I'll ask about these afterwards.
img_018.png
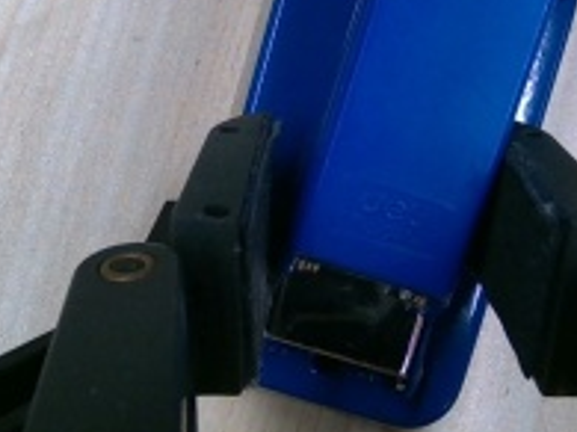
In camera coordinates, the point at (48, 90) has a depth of 124 millimetres.
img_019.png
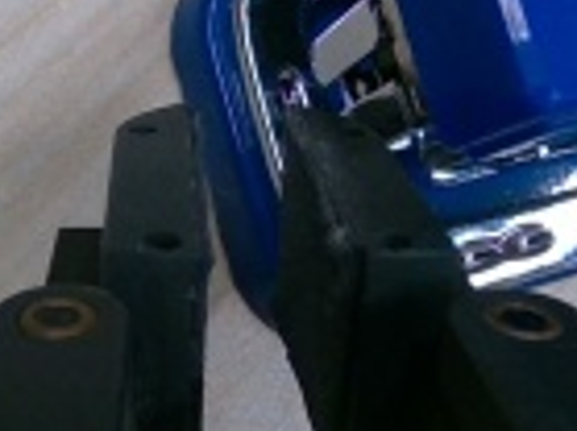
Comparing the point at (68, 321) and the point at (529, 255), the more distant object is the point at (529, 255).
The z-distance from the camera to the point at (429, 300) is 80 millimetres.
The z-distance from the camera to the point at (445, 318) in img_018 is 98 millimetres.
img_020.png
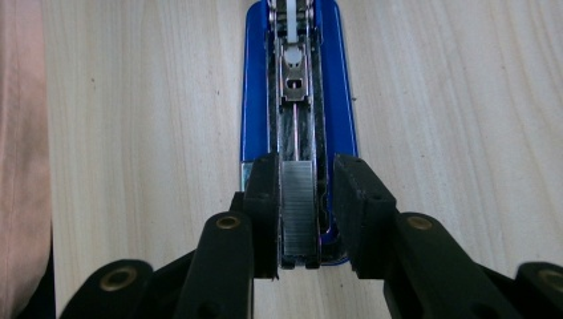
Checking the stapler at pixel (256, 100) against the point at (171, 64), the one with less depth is the stapler at pixel (256, 100).
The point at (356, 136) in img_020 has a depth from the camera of 146 millimetres.
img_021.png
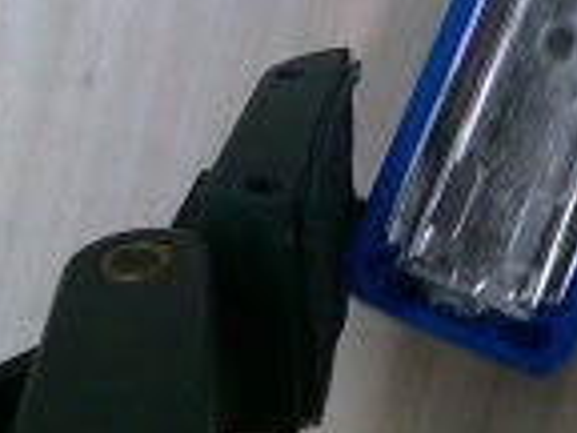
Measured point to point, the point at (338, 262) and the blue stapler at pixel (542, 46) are 33 millimetres apart.
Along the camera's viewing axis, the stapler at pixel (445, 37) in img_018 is 74 millimetres out.
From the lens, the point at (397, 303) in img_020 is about 64 millimetres away.
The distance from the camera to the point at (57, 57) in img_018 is 125 millimetres.
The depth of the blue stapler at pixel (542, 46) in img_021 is 92 millimetres.
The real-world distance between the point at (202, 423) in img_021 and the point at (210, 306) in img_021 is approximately 13 millimetres.
